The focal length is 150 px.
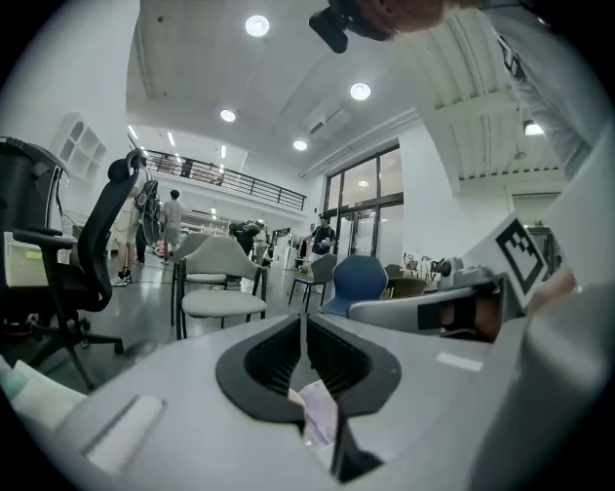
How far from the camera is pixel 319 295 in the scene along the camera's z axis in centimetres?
265.0

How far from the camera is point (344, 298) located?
3.279ft

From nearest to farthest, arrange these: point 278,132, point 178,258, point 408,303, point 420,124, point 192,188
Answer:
point 408,303
point 178,258
point 420,124
point 192,188
point 278,132

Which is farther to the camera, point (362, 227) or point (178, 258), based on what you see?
point (362, 227)

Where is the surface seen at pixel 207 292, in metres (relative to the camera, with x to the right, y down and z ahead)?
(-0.596, 0.285, 0.755)

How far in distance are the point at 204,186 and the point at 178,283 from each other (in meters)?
5.456

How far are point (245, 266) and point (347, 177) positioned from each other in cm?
556.6

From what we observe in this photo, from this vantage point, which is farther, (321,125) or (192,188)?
(192,188)

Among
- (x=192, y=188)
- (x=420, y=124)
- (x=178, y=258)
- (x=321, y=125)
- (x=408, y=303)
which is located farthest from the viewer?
(x=192, y=188)

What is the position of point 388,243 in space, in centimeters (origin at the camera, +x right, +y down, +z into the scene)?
(220.1, -6.1, 372.7)

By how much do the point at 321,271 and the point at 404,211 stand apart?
2.724m

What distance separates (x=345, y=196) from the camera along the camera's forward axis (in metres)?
5.308

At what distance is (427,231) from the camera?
2.639 metres

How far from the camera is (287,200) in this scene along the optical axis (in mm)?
6436

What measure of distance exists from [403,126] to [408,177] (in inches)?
70.16

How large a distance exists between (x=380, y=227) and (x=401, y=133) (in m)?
2.853

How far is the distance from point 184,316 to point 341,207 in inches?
213.01

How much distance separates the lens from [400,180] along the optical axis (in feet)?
11.718

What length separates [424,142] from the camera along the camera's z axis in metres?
2.669

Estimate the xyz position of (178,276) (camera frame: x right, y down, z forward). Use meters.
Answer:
(-0.646, 0.158, 0.593)

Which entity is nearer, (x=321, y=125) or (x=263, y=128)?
(x=321, y=125)

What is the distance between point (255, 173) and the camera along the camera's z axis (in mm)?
5838

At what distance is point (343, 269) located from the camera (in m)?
1.072
